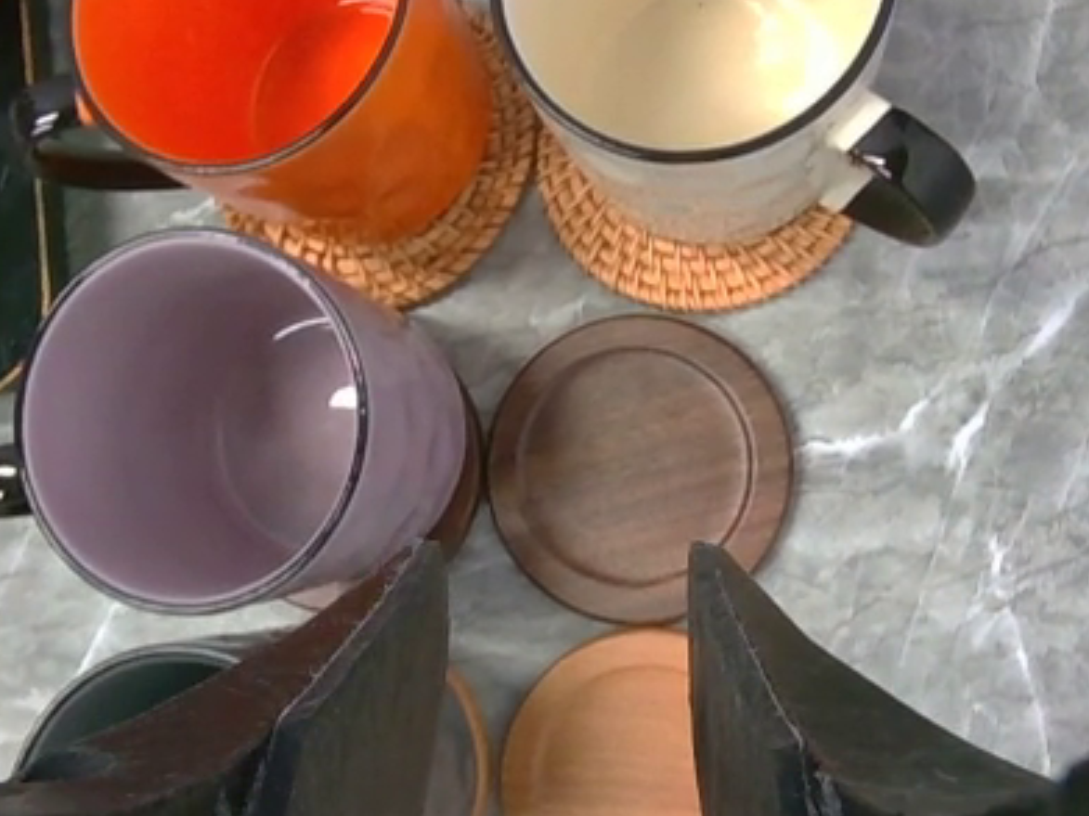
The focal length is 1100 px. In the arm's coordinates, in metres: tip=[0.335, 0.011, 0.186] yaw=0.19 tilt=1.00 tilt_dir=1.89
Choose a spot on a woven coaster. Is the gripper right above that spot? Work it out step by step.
Woven coaster: pixel (683, 277)
Going straight down, the gripper lands at: (709, 561)
Error right in the image ≈ -0.006 m
Error up in the image ≈ 0.083 m
Image right, in the arm's axes = (cos(yaw), sin(yaw)) = (cos(0.19), sin(0.19)) = (0.982, 0.189)
Image up, in the arm's axes = (-sin(yaw), cos(yaw)) = (-0.189, 0.982)
Move = error right · image right + error up · image up = -0.006 · (0.982, 0.189) + 0.083 · (-0.189, 0.982) = (-0.022, 0.080) m
Target = tip + move = (0.335, 0.011) + (-0.022, 0.080) = (0.313, 0.091) m
Distance to move = √((-0.022)² + 0.080²) = 0.083 m
Lined up (within 0.02 m)? 0.083 ≥ 0.02, so no
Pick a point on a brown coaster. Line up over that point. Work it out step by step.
Brown coaster: pixel (641, 444)
Going straight down, the gripper lands at: (709, 561)
Error right in the image ≈ -0.019 m
Error up in the image ≈ 0.034 m
Image right, in the arm's axes = (cos(yaw), sin(yaw)) = (cos(0.19), sin(0.19)) = (0.982, 0.189)
Image up, in the arm's axes = (-sin(yaw), cos(yaw)) = (-0.189, 0.982)
Move = error right · image right + error up · image up = -0.019 · (0.982, 0.189) + 0.034 · (-0.189, 0.982) = (-0.025, 0.030) m
Target = tip + move = (0.335, 0.011) + (-0.025, 0.030) = (0.310, 0.041) m
Distance to move = √((-0.025)² + 0.030²) = 0.039 m
Already lined up (within 0.02 m)? 0.039 ≥ 0.02, so no
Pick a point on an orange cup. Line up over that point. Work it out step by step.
Orange cup: pixel (277, 48)
Going straight down, the gripper lands at: (709, 561)
Error right in the image ≈ -0.129 m
Error up in the image ≈ 0.157 m
Image right, in the arm's axes = (cos(yaw), sin(yaw)) = (cos(0.19), sin(0.19)) = (0.982, 0.189)
Image up, in the arm's axes = (-sin(yaw), cos(yaw)) = (-0.189, 0.982)
Move = error right · image right + error up · image up = -0.129 · (0.982, 0.189) + 0.157 · (-0.189, 0.982) = (-0.156, 0.130) m
Target = tip + move = (0.335, 0.011) + (-0.156, 0.130) = (0.179, 0.141) m
Distance to move = √((-0.156)² + 0.130²) = 0.203 m
Already lined up (within 0.02 m)? 0.203 ≥ 0.02, so no
